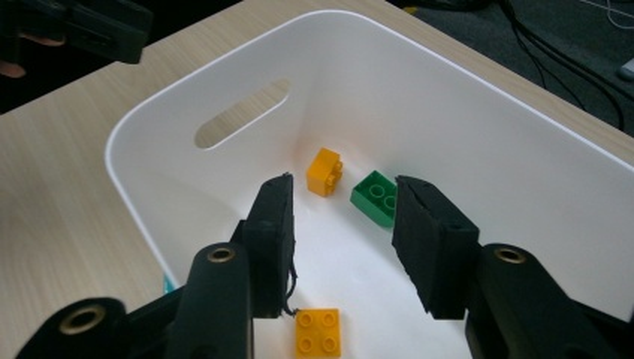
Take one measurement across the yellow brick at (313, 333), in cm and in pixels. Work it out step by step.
Actual size: about 3.1 cm
Edge pixels: (295, 333), (340, 333)
Size in pixels = 340 - 295 = 45 px
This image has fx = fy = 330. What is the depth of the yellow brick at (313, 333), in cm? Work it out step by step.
Depth = focal length * actual size / size in pixels = 330 * 3.1 / 45 = 22.7 cm
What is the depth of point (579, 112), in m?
0.358
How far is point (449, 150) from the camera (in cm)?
22.8
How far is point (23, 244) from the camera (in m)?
0.296
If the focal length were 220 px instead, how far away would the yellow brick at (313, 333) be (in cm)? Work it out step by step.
Depth = focal length * actual size / size in pixels = 220 * 3.1 / 45 = 15.2 cm
